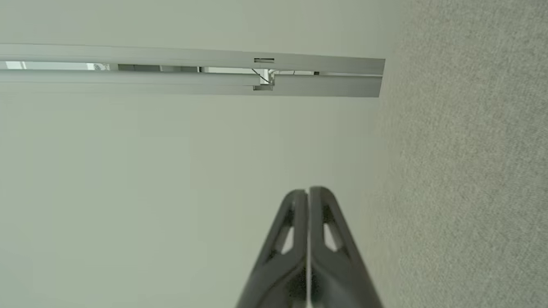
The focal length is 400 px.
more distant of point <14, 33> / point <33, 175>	Point <33, 175>.
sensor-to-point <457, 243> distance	25cm.
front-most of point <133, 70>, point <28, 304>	Point <133, 70>.
